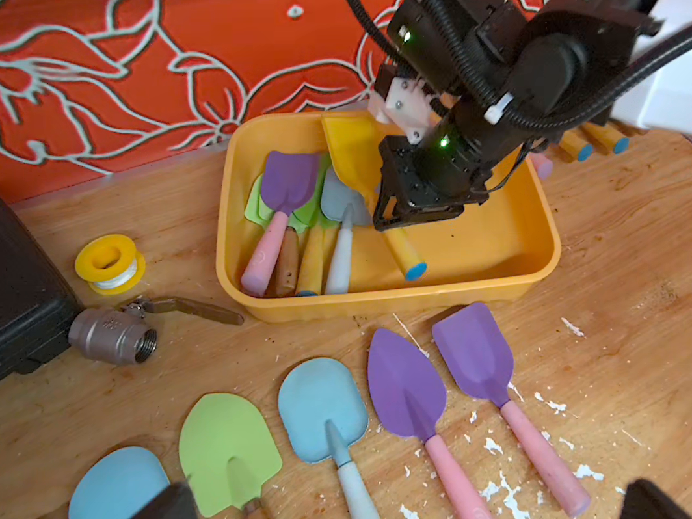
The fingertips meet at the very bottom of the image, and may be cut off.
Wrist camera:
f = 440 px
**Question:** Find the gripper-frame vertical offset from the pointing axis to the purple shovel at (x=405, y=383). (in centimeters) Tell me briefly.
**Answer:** You'd move 21.8 centimetres down.

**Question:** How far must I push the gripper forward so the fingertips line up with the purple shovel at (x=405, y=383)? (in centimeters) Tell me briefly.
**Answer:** Still 27.5 centimetres.

